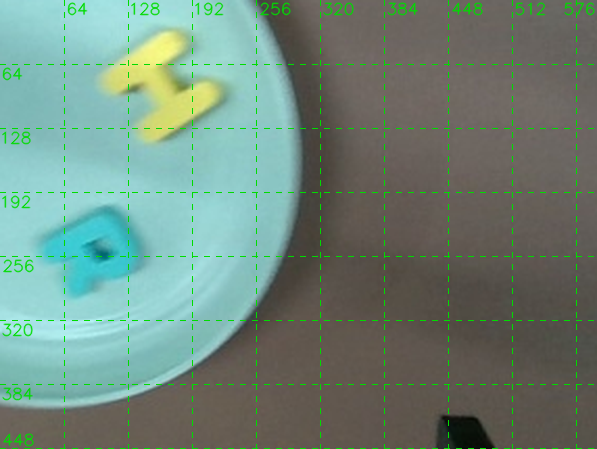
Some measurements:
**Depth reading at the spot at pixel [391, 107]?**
27.3 cm

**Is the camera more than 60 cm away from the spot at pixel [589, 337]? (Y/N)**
N

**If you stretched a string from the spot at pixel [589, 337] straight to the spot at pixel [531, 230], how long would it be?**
4.7 cm

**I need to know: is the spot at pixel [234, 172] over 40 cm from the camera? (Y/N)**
N

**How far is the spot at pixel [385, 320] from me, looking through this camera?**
30.7 cm

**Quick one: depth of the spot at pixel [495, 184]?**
28.1 cm

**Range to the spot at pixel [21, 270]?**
30.7 cm

